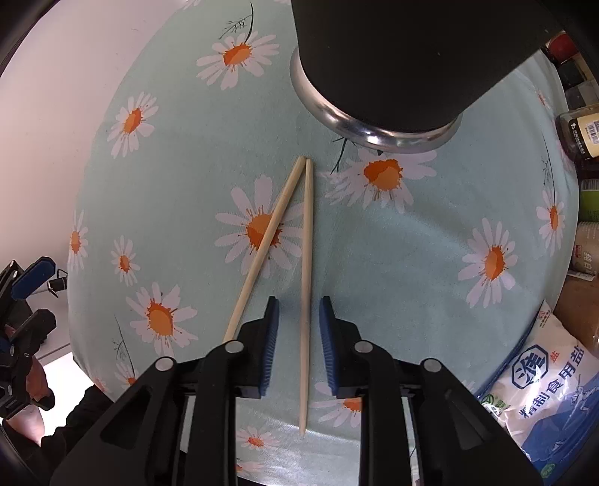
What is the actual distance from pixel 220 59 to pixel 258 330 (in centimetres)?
17.9

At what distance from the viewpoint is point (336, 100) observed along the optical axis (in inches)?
3.92

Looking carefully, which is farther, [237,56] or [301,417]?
[301,417]

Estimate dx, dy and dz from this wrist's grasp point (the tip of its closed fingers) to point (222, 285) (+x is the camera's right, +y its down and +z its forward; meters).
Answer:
(-0.046, -0.014, 0.004)

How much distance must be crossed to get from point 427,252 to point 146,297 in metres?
0.19

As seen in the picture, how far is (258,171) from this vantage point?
124 mm

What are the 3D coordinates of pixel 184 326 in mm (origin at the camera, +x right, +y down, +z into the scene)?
(-79, 55, 139)

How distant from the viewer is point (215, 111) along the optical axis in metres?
0.12

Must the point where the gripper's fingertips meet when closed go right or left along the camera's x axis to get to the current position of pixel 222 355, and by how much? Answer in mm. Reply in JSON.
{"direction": "left", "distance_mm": 27}

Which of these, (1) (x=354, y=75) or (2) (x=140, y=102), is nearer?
(1) (x=354, y=75)

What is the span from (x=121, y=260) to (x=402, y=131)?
21.0 cm

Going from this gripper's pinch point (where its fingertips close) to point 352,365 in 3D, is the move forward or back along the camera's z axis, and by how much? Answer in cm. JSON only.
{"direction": "back", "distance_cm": 5.7}

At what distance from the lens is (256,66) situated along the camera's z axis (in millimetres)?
117

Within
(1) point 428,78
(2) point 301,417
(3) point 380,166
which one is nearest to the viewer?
(1) point 428,78

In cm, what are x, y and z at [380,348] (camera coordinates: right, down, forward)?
(3.0, 3.6, 7.4)

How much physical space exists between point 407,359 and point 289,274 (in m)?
0.10

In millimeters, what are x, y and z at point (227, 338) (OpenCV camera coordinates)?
(-45, 58, 135)

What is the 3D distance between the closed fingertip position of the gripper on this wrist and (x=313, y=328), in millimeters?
14

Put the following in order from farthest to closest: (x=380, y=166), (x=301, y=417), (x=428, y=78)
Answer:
(x=301, y=417) > (x=380, y=166) > (x=428, y=78)

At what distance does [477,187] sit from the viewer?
0.360 feet

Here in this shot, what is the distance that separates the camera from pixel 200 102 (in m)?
0.12

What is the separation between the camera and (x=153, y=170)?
0.430 feet

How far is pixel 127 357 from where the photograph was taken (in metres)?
0.15

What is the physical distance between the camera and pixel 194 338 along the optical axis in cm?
13.9

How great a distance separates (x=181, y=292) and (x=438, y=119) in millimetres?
182

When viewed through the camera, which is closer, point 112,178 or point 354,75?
point 354,75

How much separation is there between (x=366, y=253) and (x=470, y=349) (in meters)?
0.11
